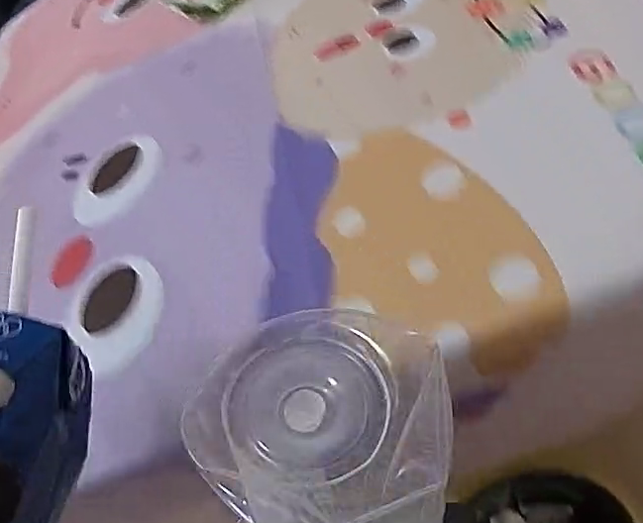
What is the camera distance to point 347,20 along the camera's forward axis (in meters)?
0.319

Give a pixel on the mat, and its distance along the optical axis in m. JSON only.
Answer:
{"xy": [546, 93], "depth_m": 0.235}

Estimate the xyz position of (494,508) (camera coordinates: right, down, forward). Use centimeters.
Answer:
(18.2, 25.6, 58.3)

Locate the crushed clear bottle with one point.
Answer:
[338,450]

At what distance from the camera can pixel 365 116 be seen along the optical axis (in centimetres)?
26.6

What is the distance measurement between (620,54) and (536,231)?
10.4 centimetres

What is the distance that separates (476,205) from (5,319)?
0.521ft

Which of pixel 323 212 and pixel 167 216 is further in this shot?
pixel 167 216

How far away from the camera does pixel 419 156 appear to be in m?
0.239

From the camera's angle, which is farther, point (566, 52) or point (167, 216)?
point (167, 216)

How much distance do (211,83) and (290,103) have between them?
6.8 cm

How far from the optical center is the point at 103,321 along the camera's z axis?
0.263m

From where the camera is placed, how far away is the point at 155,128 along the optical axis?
1.092 ft

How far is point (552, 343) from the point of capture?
0.654 feet

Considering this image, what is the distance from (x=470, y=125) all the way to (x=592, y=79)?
0.187 ft

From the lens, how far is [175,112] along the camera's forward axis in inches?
13.11

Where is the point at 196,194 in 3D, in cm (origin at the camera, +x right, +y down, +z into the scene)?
(-5.8, -3.2, 28.2)

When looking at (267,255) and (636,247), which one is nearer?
(636,247)

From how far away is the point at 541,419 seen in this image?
0.846 ft
